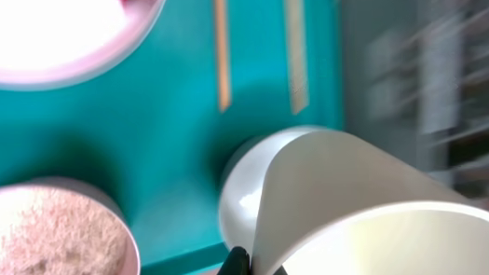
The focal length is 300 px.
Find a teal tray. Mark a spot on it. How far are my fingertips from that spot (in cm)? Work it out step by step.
Where the fingertips would meet: pixel (250, 262), depth: about 9.5 cm
Teal tray: pixel (129, 131), depth: about 22.6 cm
Forward = object depth - fingertip depth = 22.6 - 9.5 = 13.1 cm
Right of the fingertips: about -9.2 cm
Down from the fingertips: about -5.1 cm
Straight-line distance = sqrt(forward^2 + right^2 + down^2) = sqrt(13.1^2 + (-9.2)^2 + (-5.1)^2) = 16.8 cm
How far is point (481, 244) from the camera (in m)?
0.09
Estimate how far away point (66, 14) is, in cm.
19.1
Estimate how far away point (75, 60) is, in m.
0.20
